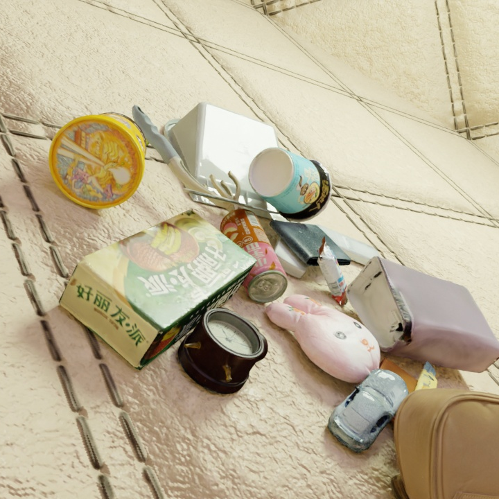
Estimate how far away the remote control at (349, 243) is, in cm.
111.1
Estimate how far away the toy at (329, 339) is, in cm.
81.8
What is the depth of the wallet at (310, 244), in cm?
100.7
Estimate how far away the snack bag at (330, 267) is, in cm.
95.0
